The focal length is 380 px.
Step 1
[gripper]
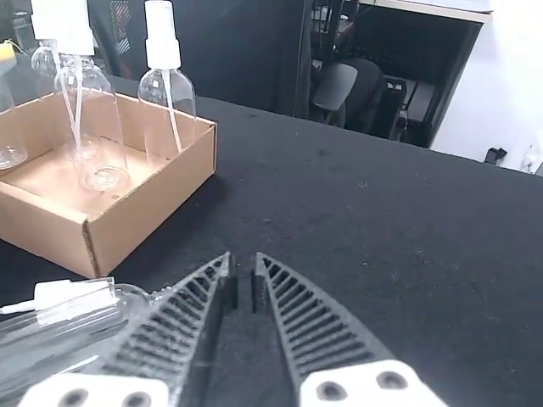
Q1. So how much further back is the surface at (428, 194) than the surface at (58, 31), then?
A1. 10.2 centimeters.

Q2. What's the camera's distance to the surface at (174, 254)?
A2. 26.3 centimeters.

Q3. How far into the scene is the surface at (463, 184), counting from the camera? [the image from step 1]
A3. 35.7 centimeters.

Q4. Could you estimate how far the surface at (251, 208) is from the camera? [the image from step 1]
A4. 30.6 centimeters.

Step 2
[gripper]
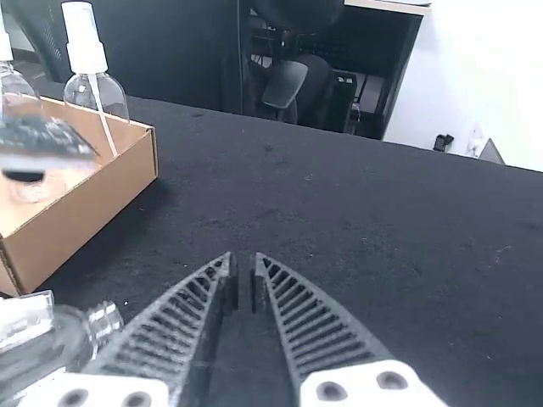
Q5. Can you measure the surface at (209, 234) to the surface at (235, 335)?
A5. 8.3 centimeters.

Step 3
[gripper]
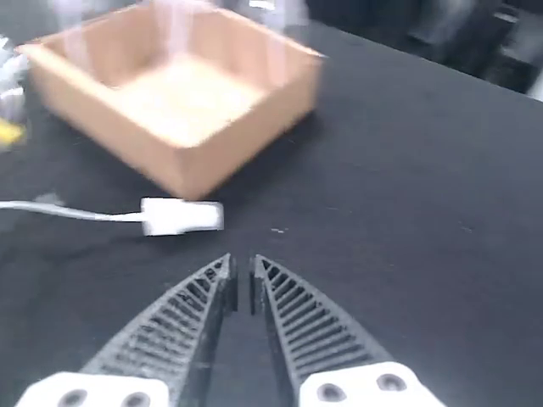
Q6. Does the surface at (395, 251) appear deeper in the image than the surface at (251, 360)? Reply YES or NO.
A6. YES.

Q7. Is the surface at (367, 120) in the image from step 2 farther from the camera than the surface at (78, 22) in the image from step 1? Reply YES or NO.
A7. YES.

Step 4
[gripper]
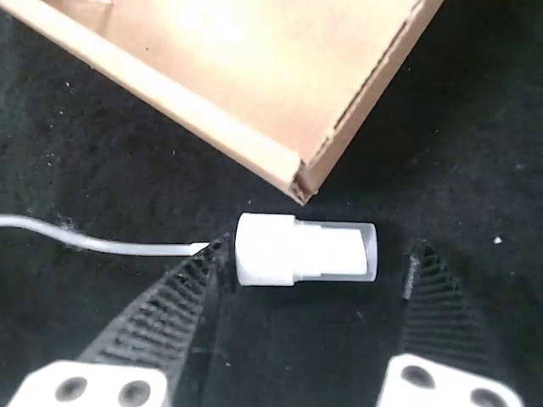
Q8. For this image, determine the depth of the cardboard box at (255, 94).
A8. 15.1 centimeters.

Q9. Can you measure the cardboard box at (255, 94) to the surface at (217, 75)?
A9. 1.8 centimeters.

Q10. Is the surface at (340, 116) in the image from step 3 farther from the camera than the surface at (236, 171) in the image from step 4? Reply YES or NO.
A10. YES.

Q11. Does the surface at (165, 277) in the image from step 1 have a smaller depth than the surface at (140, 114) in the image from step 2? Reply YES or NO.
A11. YES.

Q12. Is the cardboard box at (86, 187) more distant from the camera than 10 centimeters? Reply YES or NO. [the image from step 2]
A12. YES.

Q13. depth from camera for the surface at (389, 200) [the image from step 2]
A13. 33.0 centimeters.

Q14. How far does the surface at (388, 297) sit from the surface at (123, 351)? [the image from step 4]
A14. 8.9 centimeters.

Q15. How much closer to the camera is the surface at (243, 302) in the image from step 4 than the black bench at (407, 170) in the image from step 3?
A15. 17.0 centimeters.

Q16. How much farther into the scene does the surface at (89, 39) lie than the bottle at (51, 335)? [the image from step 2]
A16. 3.6 centimeters.

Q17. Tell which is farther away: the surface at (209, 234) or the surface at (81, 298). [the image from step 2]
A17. The surface at (209, 234).

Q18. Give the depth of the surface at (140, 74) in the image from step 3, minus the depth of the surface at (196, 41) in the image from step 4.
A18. 21.6 centimeters.

